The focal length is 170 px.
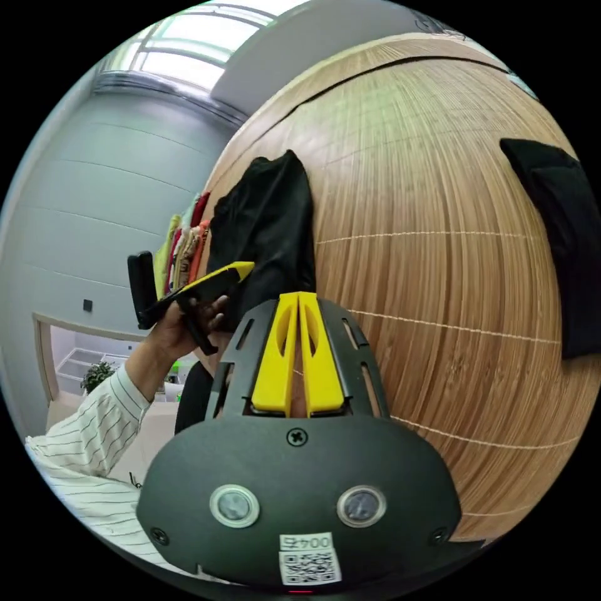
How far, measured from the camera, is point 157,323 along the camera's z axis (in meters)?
0.207

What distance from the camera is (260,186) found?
24.1 cm

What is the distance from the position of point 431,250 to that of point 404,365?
8.6 cm

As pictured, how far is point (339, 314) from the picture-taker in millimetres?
100

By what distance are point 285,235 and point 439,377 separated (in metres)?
0.206

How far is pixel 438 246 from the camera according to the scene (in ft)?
0.328

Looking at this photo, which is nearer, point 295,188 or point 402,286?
point 402,286

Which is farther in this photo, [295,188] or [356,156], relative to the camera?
[295,188]

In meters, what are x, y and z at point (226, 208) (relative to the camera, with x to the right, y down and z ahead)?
(-0.160, -0.205, 0.320)

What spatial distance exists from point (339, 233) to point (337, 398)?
0.151 m

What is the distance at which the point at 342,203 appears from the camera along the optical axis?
16.8cm

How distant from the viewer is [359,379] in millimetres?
67

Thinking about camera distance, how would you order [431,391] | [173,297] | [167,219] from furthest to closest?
[167,219]
[173,297]
[431,391]

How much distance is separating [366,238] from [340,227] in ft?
0.112

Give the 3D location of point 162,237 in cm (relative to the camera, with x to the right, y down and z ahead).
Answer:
(-133.3, -64.6, 128.2)

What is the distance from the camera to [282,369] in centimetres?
7.2

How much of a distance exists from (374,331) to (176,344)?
26.7 cm

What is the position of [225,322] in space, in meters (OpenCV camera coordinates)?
(-0.125, 0.028, 0.269)

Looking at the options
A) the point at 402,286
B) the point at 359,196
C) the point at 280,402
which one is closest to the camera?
the point at 280,402

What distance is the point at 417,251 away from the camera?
11.1 cm

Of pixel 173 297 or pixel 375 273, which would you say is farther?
pixel 173 297

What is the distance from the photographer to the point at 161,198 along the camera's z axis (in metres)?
1.173
